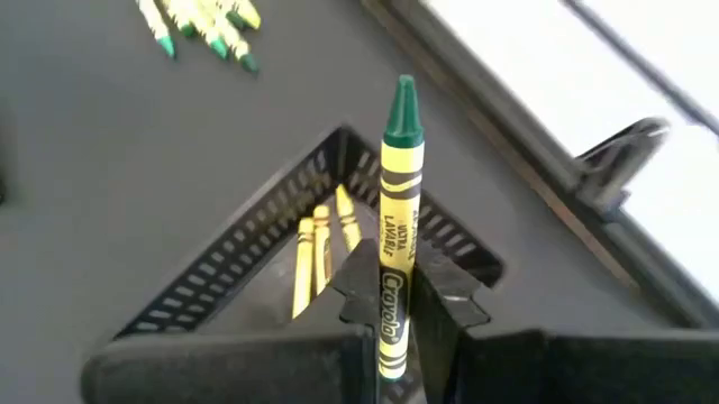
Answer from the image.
1. Hey, which is nearer the camera, the point at (132, 43) or the point at (221, 304)?
the point at (221, 304)
2. Hey, which is nearer the camera, the point at (169, 91) or the point at (37, 236)?
the point at (37, 236)
3. Hey, which is nearer the camera, the point at (657, 180) or the point at (648, 342)?
the point at (648, 342)
